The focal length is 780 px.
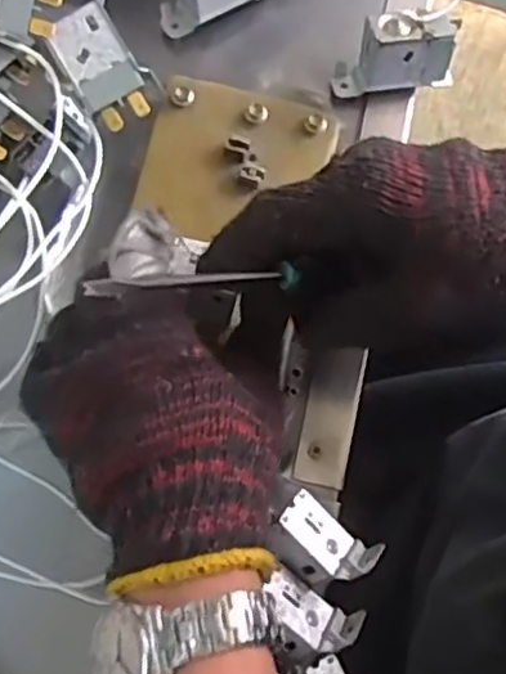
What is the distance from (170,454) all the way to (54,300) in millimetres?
158

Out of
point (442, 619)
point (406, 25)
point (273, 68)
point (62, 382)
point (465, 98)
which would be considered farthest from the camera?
point (465, 98)

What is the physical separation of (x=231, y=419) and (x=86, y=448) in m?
0.06

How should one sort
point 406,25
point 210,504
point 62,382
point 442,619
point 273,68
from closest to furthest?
point 210,504 < point 62,382 < point 442,619 < point 406,25 < point 273,68

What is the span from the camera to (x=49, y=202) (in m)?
0.42

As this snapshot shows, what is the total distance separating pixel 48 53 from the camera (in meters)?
0.36

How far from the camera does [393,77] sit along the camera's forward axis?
0.42 metres

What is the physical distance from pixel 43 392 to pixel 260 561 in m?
0.12

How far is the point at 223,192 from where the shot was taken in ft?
1.37

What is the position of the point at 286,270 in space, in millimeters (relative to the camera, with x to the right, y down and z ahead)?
(14, -27, 314)

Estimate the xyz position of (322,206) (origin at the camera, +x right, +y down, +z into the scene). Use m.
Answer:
(0.026, -0.049, 0.292)

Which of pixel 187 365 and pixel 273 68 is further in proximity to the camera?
pixel 273 68

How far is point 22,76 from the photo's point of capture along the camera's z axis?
36.9cm

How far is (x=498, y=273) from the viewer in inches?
11.59

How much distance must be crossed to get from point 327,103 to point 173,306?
185 mm

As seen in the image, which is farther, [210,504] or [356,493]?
[356,493]

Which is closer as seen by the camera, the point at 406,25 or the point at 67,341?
the point at 67,341

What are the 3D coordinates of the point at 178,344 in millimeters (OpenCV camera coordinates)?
(-29, 3, 303)

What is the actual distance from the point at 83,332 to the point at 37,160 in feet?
0.37

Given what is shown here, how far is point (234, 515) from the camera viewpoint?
0.28 m

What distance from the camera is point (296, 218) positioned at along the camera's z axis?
0.30 metres

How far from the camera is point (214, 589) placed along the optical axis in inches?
10.33

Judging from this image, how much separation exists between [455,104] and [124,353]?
112.8cm
